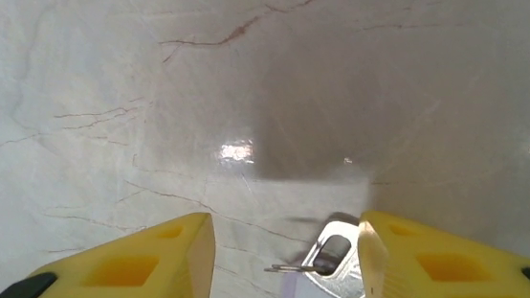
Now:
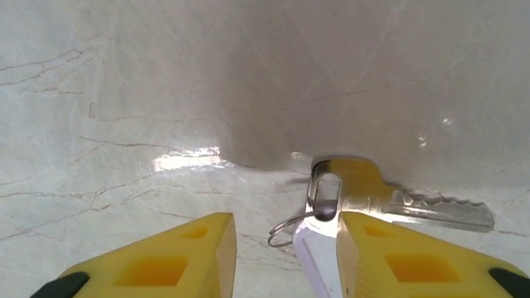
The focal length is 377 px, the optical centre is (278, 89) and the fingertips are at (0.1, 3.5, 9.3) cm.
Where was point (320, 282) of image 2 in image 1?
out of view
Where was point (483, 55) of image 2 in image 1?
[526, 167]
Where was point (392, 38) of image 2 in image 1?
[422, 138]
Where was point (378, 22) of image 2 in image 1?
[408, 120]
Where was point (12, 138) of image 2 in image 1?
[72, 172]
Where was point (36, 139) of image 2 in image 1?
[90, 176]
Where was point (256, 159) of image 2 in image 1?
[278, 227]
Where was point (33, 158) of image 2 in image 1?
[87, 191]
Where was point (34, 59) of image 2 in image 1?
[89, 111]
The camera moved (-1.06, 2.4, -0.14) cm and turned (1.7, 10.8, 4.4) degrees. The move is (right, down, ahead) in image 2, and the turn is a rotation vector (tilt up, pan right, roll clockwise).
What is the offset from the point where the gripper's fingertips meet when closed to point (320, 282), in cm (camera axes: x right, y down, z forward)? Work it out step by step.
Same point in image 1: out of view, so can't triangulate
Depth by eye ≈ 11.9 cm
Right of the camera = (x − centre x) × depth / focal length = (320 − 278) × 11.9 / 377 = 1.3 cm
Down from the camera = (y − centre y) × depth / focal length = (282 − 89) × 11.9 / 377 = 6.1 cm
Offset = (right, down, depth) − fingertips = (1.3, 6.1, 11.9) − (0.1, 3.5, 9.3) = (1.2, 2.6, 2.6) cm
Would closing now pinch that exact spot? no
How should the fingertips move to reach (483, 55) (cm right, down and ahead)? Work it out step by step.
Same point in image 1: (526, 167)
Lens distortion: small
Without the rotation = (526, 167) rotated by (-1.7, -10.8, -4.4) degrees = (440, 156)
Parallax in y = 156 − 55 = 101 px
Pixels from centre = 156 − 89 = 67 px
Depth = (focal length × move down − pixels from centre × move ahead) / parallax = (377 × 2.4 − 67 × (-0.14)) / 101 = (904.8 − (-9.38)) / 101 = 914.18 / 101 = 9.1 cm
Right of the camera = (x − centre x) × depth / focal length = (483 − 278) × 9.1 / 377 = 4.9 cm
Down from the camera = (y − centre y) × depth / focal length = (55 − 89) × 9.1 / 377 = -0.8 cm
Offset = (right, down, depth) − fingertips = (4.9, -0.8, 9.1) − (0.1, 3.5, 9.3) = (4.8, -4.3, -0.2) cm
Would closing now pinch that exact spot? no
